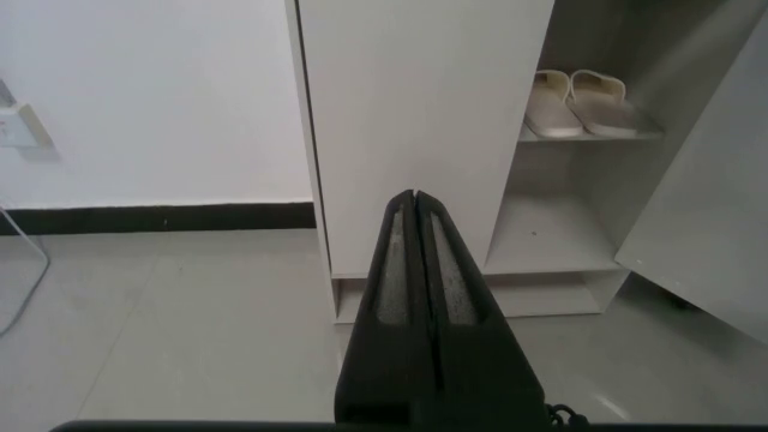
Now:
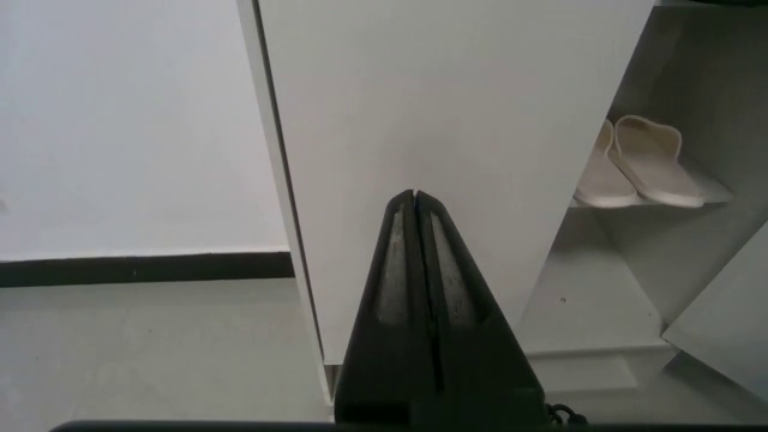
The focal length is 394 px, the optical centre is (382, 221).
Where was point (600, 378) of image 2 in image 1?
[568, 304]
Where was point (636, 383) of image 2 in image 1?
[597, 305]
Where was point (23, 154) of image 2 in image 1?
[81, 109]
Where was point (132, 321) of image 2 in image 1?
[165, 261]
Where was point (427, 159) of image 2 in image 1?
[415, 81]
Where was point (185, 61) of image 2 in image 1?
[221, 28]
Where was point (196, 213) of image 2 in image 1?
[222, 165]
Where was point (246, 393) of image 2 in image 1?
[266, 315]
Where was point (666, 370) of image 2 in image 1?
[625, 299]
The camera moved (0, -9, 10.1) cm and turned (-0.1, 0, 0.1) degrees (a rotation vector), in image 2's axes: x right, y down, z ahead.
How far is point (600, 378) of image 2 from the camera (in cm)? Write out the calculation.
Same point in image 1: (568, 304)
Lens distortion: small
Without the rotation = (568, 304) rotated by (0.1, 0, -0.1) degrees = (568, 303)
Shift in y = 303 - 378 = -75 px
Pixels from centre = 303 - 221 = 82 px
Depth = (focal length * move down - pixels from centre * move ahead) / shift = (394 * (-9) - 82 * 10.1) / (-75) = (-3546 - 828.2) / (-75) = -4374.2 / (-75) = 58.3 cm
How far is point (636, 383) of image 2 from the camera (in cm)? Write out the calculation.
Same point in image 1: (597, 305)
Lens distortion: small
Without the rotation = (597, 305) rotated by (0.1, 0, -0.1) degrees = (597, 304)
Shift in y = 304 - 383 = -79 px
Pixels from centre = 304 - 221 = 83 px
Depth = (focal length * move down - pixels from centre * move ahead) / shift = (394 * (-9) - 83 * 10.1) / (-79) = (-3546 - 838.3) / (-79) = -4384.3 / (-79) = 55.5 cm
